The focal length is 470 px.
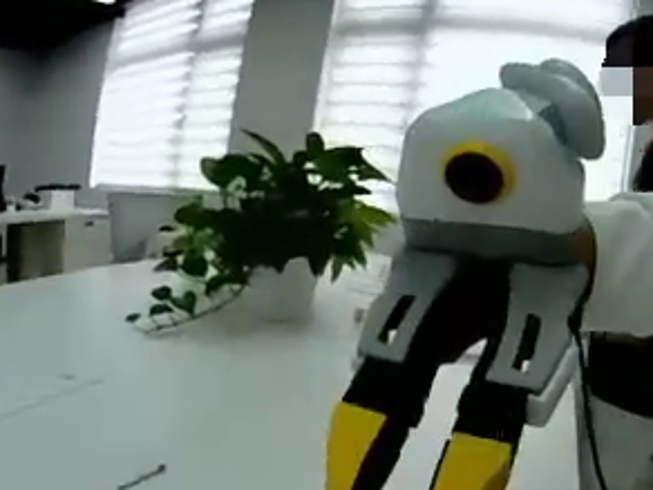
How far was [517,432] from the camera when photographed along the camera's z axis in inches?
5.59

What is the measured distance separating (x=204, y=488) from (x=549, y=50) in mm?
2606

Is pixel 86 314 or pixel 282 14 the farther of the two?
pixel 282 14

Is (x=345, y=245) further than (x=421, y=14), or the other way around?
(x=421, y=14)

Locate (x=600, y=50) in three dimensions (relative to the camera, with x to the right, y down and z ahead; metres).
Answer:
(1.410, -1.120, 2.091)

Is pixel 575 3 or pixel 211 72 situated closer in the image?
pixel 575 3

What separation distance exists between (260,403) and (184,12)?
382.8cm

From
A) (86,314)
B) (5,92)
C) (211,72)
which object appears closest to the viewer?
(86,314)

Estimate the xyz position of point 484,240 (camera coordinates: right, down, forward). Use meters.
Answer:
(0.063, -0.003, 0.185)

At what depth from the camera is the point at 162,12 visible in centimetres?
366.1

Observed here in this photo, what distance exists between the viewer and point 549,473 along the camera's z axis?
0.433m

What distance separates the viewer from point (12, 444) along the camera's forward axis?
1.194 ft

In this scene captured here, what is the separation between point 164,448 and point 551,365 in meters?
0.386

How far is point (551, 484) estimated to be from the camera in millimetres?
409

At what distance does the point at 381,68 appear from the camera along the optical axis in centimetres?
265.8

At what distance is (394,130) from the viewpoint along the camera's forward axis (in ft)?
8.606

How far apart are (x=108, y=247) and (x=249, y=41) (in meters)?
1.710

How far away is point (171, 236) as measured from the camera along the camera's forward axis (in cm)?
169.8

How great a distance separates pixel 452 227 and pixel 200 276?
692 mm

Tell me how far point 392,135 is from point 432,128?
2.548 metres

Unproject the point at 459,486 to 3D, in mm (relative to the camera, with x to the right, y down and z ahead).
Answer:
(42, 74, 129)

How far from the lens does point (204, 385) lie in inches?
22.34

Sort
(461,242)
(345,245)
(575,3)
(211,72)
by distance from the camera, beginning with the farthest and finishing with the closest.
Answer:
1. (211,72)
2. (575,3)
3. (345,245)
4. (461,242)
